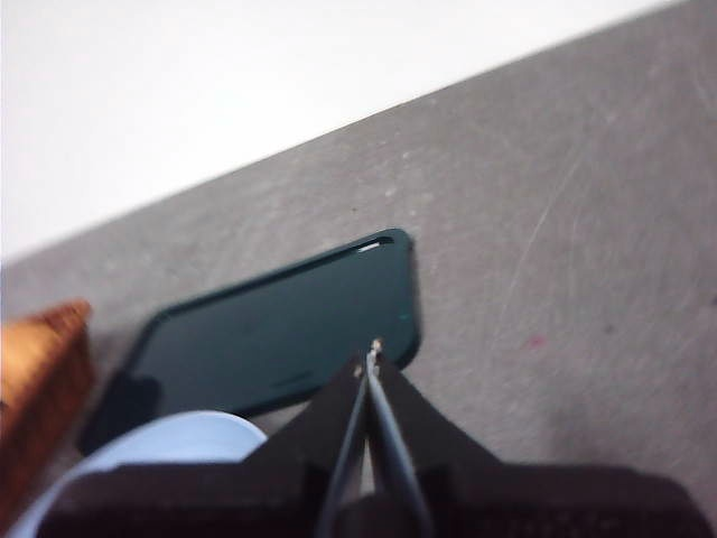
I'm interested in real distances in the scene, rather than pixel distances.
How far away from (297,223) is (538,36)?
0.416 meters

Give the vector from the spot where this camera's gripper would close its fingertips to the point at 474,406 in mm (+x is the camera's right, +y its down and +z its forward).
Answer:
(54, 42, 138)

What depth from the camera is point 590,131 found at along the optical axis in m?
0.436

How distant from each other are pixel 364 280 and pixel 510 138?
0.222 meters

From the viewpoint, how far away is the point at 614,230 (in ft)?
1.063

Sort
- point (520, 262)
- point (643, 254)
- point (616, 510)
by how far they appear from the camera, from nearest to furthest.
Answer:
point (616, 510)
point (643, 254)
point (520, 262)

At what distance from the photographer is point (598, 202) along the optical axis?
35.3 cm

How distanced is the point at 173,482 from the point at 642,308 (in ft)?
0.881

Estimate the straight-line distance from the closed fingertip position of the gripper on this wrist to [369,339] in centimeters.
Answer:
20.5

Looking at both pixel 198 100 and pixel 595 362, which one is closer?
pixel 595 362

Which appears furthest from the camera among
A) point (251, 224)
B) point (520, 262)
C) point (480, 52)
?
point (480, 52)

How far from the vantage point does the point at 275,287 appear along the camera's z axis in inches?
17.01

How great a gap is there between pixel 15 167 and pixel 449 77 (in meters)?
0.708

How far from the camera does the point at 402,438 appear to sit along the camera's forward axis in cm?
8.7

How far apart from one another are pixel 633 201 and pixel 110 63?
710 millimetres

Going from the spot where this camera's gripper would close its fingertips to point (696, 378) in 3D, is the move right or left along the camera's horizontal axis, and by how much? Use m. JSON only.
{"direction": "right", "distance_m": 0.145}

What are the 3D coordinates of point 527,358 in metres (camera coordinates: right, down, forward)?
(0.086, 0.049, 0.272)

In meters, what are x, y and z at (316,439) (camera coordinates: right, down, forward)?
(-0.009, 0.029, 0.086)

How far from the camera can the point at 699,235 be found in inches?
11.46

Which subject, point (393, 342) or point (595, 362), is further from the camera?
point (393, 342)

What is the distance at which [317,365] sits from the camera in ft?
1.071

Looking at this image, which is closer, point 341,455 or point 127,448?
point 341,455

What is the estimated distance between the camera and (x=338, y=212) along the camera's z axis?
0.516 metres

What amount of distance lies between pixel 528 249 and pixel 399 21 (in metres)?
0.454

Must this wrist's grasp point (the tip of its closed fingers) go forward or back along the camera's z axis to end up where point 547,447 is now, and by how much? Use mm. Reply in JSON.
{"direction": "forward", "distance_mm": 105}

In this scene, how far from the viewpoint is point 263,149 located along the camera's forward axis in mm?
781

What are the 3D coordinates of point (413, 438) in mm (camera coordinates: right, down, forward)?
(8, 29, 87)
